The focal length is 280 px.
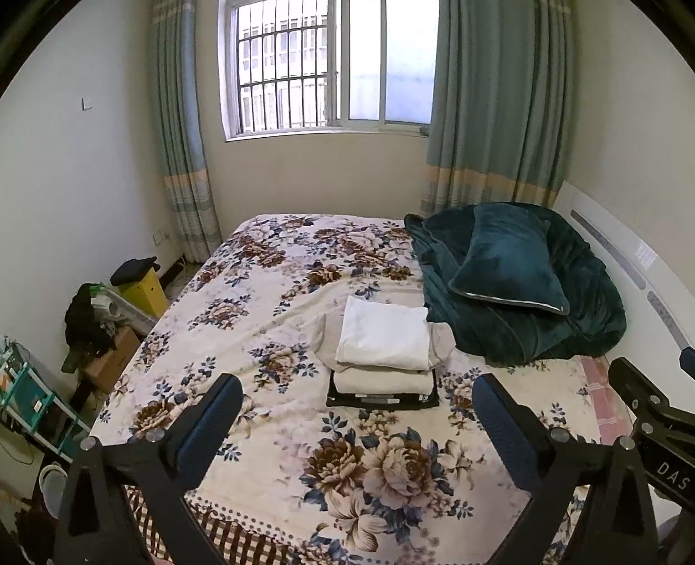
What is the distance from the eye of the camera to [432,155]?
4.891ft

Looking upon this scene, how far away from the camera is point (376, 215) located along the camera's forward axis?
1.916 m

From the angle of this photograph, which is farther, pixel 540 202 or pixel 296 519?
pixel 540 202

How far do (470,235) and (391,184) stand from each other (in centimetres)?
82.6

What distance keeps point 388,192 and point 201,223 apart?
1.480m

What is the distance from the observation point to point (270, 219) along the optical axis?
67.24 inches

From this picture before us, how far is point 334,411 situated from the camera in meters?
0.718

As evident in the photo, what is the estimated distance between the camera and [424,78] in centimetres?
141.9

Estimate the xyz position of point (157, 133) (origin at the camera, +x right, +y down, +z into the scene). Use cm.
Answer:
(-148.7, -117.0, 156.4)

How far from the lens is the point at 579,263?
87.6 cm

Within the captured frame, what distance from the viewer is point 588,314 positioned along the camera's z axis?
0.727m

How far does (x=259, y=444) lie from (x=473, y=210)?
54.03 inches

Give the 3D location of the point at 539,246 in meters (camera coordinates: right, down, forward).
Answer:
(0.780, -0.155, 0.930)

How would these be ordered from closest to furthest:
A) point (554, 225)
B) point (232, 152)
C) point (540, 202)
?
point (554, 225), point (540, 202), point (232, 152)

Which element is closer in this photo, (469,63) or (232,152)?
(469,63)

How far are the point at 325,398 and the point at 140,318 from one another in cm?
141.1

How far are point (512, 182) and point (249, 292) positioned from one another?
5.418 ft

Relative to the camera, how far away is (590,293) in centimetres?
74.9

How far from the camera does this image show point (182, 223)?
2002 millimetres

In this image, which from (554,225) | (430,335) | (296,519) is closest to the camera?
(296,519)

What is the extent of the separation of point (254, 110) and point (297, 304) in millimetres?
1711

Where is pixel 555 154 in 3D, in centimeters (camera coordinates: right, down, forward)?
(133.6, -84.6, 129.2)

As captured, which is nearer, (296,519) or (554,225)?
(296,519)
